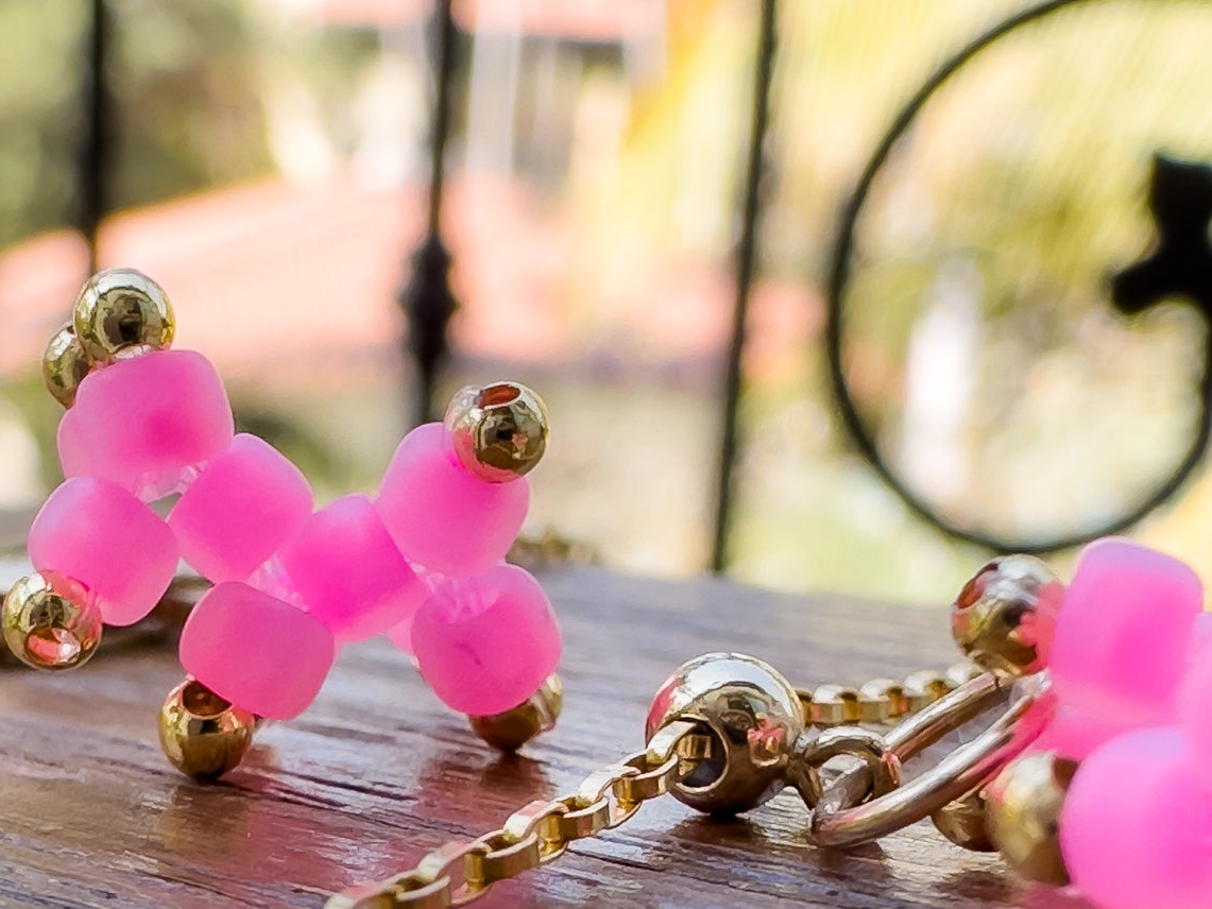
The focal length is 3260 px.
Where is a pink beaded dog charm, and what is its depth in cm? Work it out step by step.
Location: (279, 542)
Edges: (61, 473), (560, 635)
Apparent size = sqrt((560 - 61)^2 + (635 - 473)^2) = 525 px
Physical size ≈ 1.3 cm
Depth = focal length * physical size / apparent size = 3260 * 1.3 / 525 = 8.1 cm
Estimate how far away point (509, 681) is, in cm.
8.0
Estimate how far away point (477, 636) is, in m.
0.08
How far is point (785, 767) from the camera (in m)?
0.07
